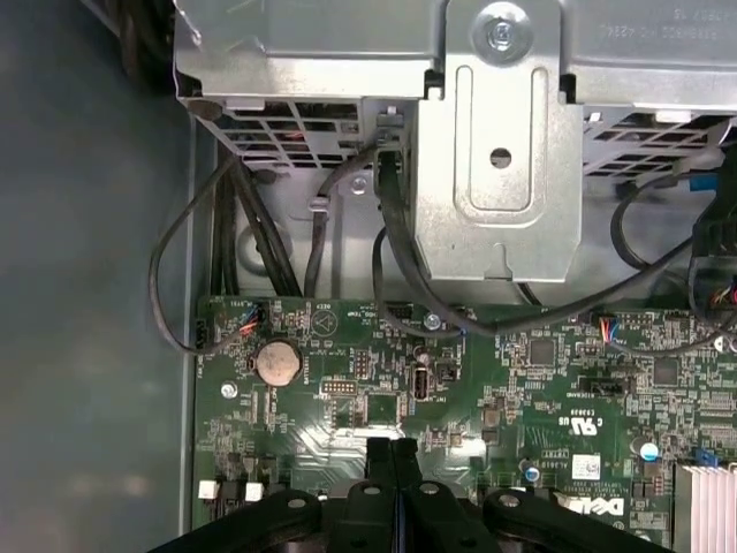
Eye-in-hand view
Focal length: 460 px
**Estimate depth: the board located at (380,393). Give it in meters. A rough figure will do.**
0.21 meters

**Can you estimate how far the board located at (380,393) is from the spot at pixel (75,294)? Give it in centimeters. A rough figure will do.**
13 centimeters

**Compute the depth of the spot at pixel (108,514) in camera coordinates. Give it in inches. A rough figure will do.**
6 inches

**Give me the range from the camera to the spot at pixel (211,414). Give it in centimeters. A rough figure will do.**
22 centimeters

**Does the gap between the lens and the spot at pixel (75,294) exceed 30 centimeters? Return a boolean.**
false

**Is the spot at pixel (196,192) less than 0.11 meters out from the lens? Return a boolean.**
false

